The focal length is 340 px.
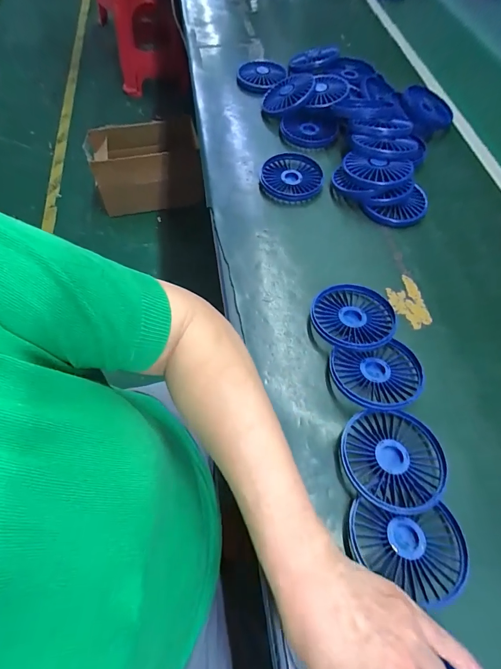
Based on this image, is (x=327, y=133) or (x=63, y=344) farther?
(x=327, y=133)

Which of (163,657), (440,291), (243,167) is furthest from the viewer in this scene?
(243,167)

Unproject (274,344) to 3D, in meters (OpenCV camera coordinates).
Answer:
(0.025, 0.011, 0.359)

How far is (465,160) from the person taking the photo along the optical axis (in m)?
0.495

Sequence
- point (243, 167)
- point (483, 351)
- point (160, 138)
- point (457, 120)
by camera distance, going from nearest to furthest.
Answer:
1. point (483, 351)
2. point (243, 167)
3. point (457, 120)
4. point (160, 138)

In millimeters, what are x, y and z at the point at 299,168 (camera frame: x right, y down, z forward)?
(69, -236, 484)

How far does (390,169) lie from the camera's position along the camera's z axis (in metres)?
0.441

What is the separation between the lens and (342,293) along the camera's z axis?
0.386 metres

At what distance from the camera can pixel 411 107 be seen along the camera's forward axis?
0.550 m

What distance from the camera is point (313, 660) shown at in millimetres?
195

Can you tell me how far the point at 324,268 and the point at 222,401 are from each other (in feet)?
0.741

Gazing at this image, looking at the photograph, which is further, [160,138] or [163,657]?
[160,138]

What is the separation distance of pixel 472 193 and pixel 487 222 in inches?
2.15

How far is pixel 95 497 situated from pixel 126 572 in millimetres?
59

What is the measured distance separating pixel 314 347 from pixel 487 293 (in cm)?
21.5

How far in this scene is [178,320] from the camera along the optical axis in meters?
0.266

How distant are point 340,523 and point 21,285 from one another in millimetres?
289

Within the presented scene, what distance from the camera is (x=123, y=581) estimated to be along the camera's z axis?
0.709 ft

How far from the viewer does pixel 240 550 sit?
0.466 m

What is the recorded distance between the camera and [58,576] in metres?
0.179

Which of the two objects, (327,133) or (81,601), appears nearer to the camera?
(81,601)

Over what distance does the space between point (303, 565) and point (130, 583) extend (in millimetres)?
114

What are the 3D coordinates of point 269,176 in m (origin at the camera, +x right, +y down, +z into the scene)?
(0.027, -0.219, 0.474)
